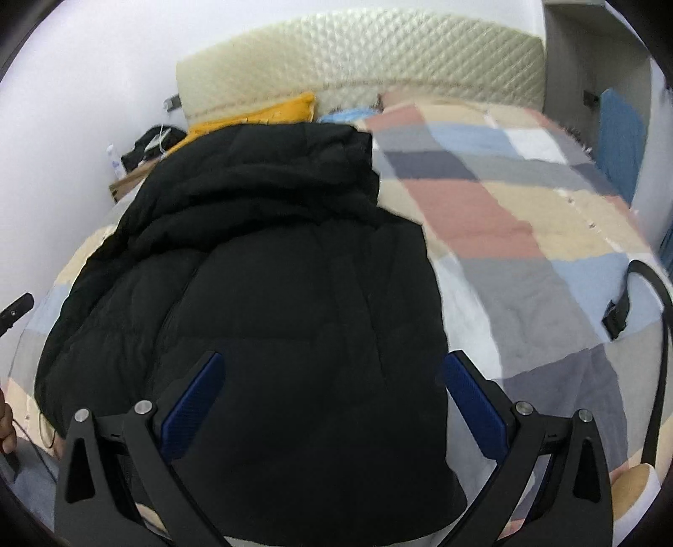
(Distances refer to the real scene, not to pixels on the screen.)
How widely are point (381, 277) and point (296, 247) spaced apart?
106 millimetres

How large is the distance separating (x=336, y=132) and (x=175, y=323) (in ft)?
0.996

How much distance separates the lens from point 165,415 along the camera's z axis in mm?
61

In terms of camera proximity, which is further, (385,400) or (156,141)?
(156,141)

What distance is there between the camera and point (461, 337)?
0.235 metres

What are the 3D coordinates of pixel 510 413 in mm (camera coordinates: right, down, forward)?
(57, 44, 61)

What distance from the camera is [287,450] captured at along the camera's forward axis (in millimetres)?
140

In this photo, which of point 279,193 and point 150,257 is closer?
point 279,193

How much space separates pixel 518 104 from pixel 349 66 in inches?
29.88

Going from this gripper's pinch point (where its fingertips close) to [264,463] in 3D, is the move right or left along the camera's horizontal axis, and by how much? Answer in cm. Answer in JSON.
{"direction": "left", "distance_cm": 4.6}

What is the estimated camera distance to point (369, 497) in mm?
114

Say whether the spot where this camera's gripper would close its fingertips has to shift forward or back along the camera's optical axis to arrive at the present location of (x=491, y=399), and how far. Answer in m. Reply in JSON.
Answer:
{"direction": "back", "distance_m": 0.060}

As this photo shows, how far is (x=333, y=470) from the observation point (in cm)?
12.8

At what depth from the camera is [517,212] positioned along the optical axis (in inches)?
14.73

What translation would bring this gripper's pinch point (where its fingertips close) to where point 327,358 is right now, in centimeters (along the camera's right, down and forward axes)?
(-0.6, 2.5, 6.2)

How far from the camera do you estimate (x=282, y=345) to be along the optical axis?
0.199 metres

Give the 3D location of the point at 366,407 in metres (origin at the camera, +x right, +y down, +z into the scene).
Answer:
(0.022, 0.087, 0.157)

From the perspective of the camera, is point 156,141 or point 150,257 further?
point 156,141

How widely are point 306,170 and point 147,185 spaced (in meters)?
0.270

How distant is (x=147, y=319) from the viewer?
0.753ft

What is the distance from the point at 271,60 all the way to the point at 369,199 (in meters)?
0.996

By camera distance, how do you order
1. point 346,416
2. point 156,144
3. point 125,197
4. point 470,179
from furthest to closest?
1. point 156,144
2. point 125,197
3. point 470,179
4. point 346,416

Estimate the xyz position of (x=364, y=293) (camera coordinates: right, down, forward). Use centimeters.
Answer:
(2.9, 1.5, 24.5)

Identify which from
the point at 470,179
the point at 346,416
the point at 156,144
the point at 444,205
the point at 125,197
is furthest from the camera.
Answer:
the point at 156,144

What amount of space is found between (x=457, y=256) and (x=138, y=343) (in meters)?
0.394

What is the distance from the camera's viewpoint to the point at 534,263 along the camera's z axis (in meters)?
0.288

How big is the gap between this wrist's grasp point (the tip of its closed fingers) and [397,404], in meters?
0.066
